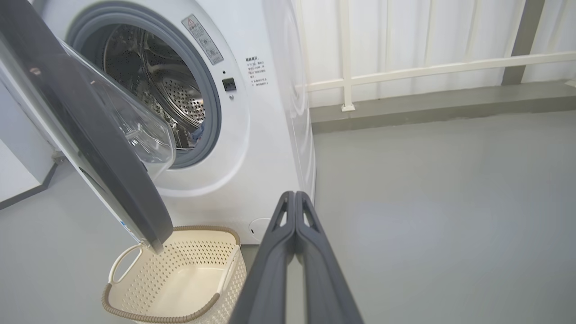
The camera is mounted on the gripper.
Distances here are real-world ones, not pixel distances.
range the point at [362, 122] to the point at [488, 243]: 73.7 cm
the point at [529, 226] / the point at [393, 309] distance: 40.7 cm
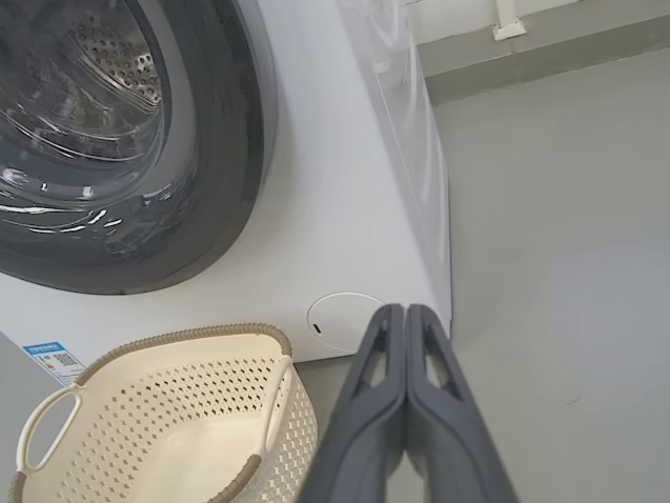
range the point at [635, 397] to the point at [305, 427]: 32.1 cm
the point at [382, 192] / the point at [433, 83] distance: 71.1 cm
